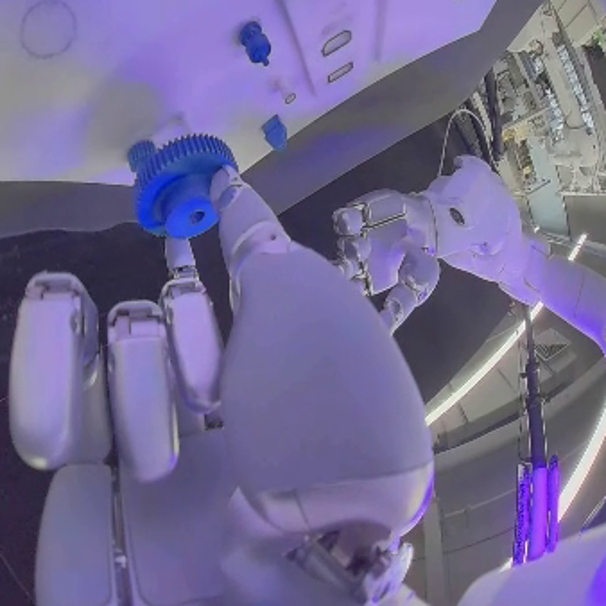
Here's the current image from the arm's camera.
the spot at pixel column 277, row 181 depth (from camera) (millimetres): 407
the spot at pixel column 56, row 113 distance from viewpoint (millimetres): 61
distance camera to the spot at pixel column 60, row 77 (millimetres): 49
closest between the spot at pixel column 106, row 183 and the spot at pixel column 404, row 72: spot at pixel column 106, row 183
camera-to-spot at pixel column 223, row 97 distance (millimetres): 141
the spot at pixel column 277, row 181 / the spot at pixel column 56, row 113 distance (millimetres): 366
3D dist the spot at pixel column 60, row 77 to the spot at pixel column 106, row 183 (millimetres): 104
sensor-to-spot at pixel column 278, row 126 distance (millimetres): 202
